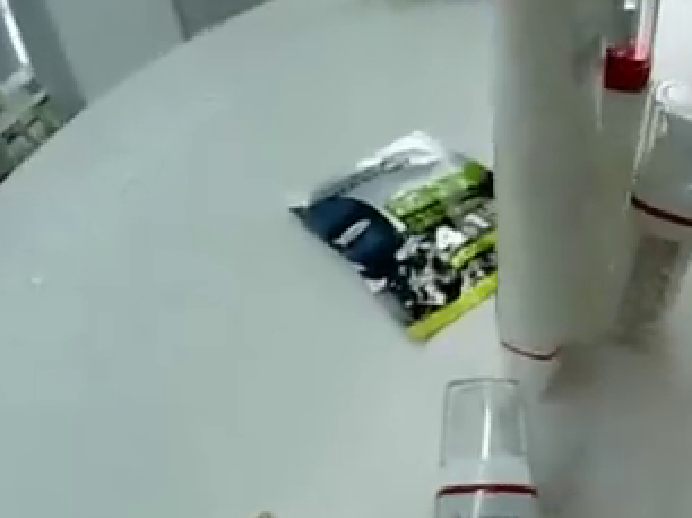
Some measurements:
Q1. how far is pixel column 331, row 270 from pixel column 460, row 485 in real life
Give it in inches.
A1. Best guess: 7.0 inches.

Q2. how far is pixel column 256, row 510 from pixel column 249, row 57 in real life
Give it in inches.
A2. Best guess: 26.5 inches.

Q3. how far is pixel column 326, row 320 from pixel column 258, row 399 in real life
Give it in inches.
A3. Best guess: 2.1 inches.

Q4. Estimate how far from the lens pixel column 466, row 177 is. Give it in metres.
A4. Roughly 0.306 metres.

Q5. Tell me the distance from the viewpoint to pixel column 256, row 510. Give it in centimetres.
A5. Estimated at 18.4 centimetres.

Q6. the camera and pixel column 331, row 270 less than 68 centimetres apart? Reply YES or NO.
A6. YES.

